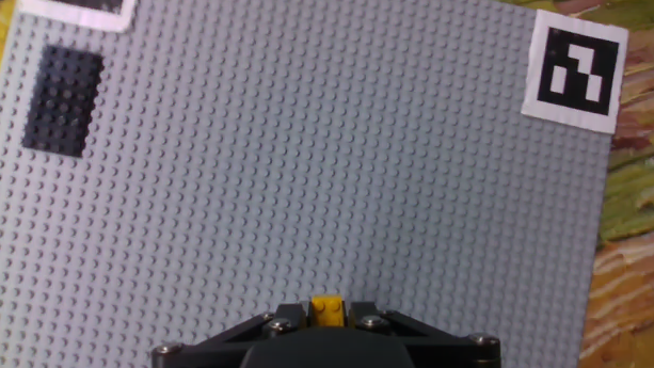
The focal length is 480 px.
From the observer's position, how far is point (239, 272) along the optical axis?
29.5cm

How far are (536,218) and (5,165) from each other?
0.33 m

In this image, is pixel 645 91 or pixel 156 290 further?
pixel 645 91

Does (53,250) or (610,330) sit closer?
(53,250)

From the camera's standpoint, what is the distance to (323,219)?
0.989 ft

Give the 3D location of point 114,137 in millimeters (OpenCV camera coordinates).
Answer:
(-128, -28, 293)

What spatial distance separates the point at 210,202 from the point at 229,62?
0.286 feet

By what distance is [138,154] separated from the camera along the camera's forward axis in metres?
0.29

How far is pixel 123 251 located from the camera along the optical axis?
291 mm

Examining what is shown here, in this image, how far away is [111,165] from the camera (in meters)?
0.29

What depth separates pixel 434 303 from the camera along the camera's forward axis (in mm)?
304

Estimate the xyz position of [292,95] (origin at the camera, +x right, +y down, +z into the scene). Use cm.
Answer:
(-2.1, -5.6, 30.3)

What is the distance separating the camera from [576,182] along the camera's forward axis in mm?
314

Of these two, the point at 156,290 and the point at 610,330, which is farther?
the point at 610,330

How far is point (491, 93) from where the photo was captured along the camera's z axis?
0.31m

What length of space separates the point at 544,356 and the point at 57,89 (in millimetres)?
343

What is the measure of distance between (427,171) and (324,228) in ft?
0.25

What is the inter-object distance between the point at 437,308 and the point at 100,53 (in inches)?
10.23

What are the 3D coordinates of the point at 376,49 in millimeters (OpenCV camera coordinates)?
(32, -86, 308)

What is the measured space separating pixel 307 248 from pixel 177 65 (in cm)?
13.8

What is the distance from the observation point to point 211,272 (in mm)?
294
